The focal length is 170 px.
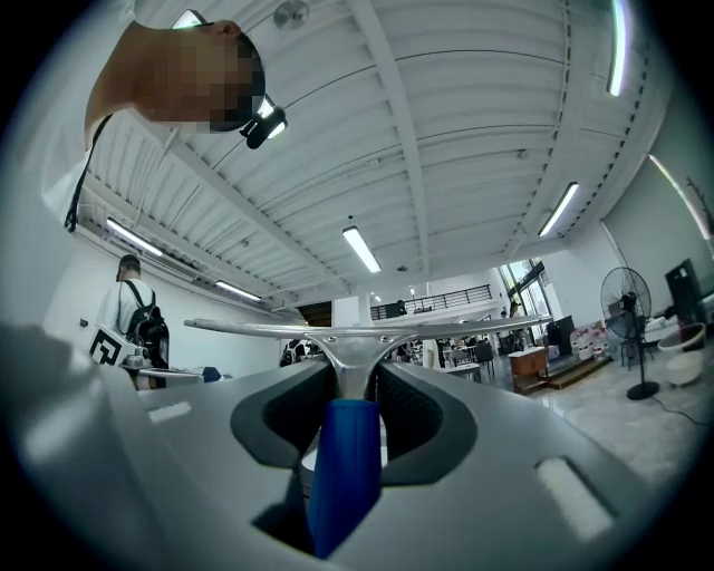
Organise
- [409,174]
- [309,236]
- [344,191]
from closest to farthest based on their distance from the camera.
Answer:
[409,174], [344,191], [309,236]

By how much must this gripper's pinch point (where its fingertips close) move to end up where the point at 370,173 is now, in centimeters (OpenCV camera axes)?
(15.0, -120.3, 151.0)

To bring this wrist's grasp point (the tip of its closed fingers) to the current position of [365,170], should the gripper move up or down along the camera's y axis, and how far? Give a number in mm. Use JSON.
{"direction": "up", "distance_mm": 1218}

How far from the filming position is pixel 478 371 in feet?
7.51

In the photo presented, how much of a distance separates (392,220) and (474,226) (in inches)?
57.53

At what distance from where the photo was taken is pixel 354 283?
430.5 centimetres

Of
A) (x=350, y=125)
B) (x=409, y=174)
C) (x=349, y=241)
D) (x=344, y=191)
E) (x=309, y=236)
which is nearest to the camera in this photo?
(x=350, y=125)

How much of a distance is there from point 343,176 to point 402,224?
3.742 ft

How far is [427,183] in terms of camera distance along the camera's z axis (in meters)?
1.73

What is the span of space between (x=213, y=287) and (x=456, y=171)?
5.90 m

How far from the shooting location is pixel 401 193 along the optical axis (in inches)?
73.62

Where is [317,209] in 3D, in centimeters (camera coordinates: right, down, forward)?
(-51.6, -92.9, 204.2)

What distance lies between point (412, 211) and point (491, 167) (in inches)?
45.00

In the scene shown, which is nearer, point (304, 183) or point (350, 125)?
point (350, 125)

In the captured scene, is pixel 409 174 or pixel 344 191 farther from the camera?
pixel 344 191

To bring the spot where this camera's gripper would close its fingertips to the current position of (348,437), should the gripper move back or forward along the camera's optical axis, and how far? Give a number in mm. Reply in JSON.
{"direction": "back", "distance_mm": 34}

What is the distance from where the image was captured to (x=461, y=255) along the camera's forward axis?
10.703 ft

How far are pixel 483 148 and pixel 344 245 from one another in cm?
233.3

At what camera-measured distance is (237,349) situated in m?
4.29

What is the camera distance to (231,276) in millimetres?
3148

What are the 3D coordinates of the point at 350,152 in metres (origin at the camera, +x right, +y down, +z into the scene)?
(-0.064, -1.244, 1.393)

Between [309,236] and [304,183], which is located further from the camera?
[309,236]

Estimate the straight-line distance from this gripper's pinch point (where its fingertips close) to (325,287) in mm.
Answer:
4420

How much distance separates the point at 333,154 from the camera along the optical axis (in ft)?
4.59

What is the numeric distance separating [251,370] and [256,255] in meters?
4.01

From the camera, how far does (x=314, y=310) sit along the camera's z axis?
5225 mm

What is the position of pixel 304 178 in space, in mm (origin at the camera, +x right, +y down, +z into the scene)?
(-581, -1112, 1625)
